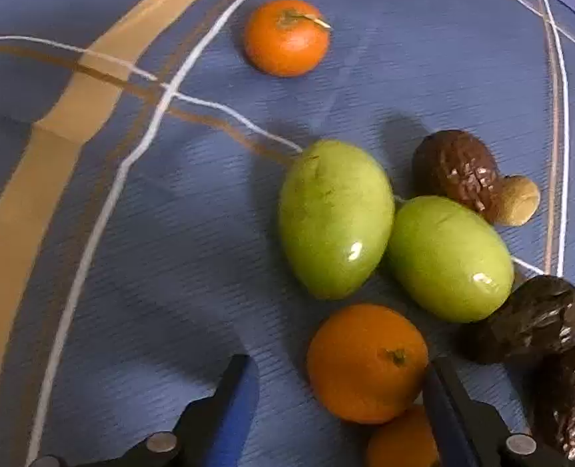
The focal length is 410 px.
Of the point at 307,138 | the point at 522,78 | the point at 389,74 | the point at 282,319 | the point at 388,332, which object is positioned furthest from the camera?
the point at 522,78

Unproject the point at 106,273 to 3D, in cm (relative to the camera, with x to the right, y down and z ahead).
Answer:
(-6.2, 1.3, 12.9)

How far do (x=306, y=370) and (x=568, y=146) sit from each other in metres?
0.200

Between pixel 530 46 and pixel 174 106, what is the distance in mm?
233

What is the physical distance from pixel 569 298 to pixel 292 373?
0.354 feet

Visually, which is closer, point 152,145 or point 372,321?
point 372,321

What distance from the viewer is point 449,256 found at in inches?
4.95

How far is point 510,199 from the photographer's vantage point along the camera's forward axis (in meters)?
0.156

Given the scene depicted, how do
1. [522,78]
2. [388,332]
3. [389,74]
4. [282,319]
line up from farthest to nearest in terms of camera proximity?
[522,78] > [389,74] > [282,319] > [388,332]

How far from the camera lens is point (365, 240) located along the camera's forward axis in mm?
122

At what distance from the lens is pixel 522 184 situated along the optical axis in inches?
6.18

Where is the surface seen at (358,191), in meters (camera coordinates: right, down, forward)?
(0.022, -0.013, 0.123)

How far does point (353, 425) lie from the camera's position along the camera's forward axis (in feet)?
0.424

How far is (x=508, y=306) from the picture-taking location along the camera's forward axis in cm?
13.4

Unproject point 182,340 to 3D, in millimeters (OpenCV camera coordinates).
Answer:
(-35, 34, 128)

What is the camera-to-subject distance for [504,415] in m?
0.140

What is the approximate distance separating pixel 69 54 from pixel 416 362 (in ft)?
0.609

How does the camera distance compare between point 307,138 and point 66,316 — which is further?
point 307,138

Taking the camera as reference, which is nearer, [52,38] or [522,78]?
[52,38]

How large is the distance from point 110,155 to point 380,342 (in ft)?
0.378

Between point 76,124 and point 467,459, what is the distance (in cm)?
16.7

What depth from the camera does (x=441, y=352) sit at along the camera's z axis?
0.472 ft

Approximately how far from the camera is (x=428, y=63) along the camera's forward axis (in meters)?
0.191
